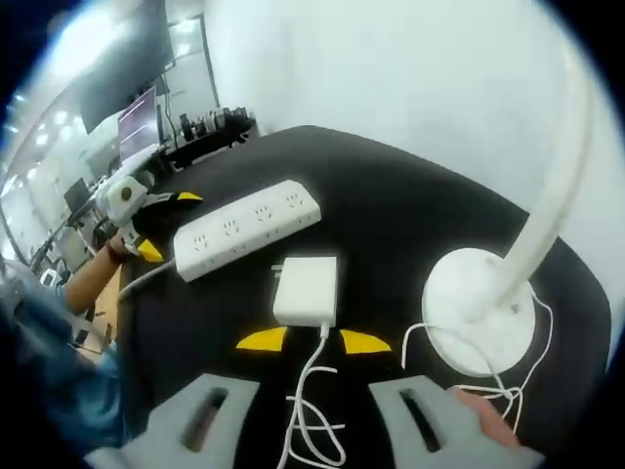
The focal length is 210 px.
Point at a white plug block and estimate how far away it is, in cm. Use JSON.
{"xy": [305, 302], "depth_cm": 16.4}
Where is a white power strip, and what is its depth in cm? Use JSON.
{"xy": [278, 210], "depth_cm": 26.0}
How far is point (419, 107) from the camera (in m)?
0.365
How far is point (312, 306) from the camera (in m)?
0.161
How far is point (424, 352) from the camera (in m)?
0.137
